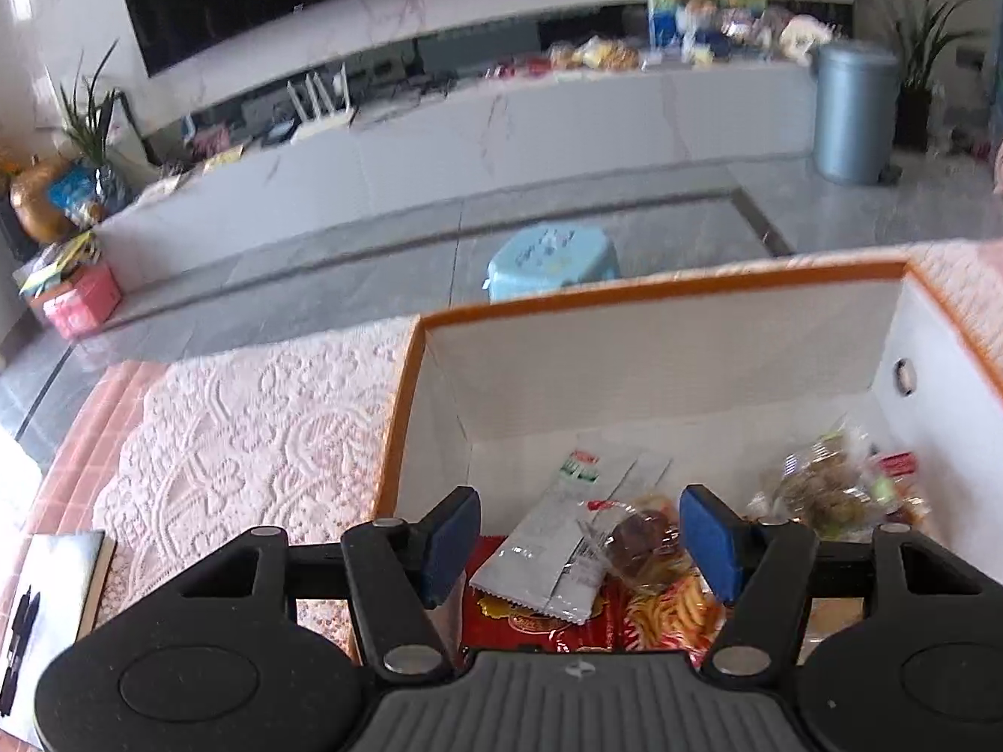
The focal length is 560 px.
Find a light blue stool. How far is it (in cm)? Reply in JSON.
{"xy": [545, 258], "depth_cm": 101.7}
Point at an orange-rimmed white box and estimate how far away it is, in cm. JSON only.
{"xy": [720, 373], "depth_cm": 33.5}
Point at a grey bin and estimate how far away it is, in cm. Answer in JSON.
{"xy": [858, 76], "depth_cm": 119.5}
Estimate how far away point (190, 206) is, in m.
1.423
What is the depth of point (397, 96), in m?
1.516
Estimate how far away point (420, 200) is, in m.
1.562
